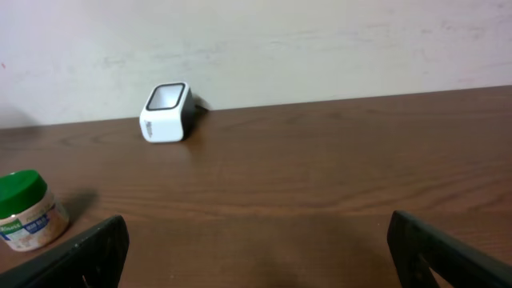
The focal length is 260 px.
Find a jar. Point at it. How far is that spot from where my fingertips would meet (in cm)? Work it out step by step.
Where the fingertips would meet: pixel (253, 238), depth ≈ 9.5 cm
Jar: pixel (34, 218), depth ≈ 30.4 cm
Ahead = object depth - fingertip depth = 30.4 - 9.5 = 20.9 cm
Right of the fingertips ≈ -25.9 cm
Down from the fingertips ≈ 5.5 cm
Straight-line distance = sqrt(ahead^2 + right^2 + down^2) = sqrt(20.9^2 + (-25.9)^2 + 5.5^2) = 33.7 cm
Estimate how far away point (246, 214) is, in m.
0.325
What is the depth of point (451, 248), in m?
0.067
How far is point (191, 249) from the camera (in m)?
0.293
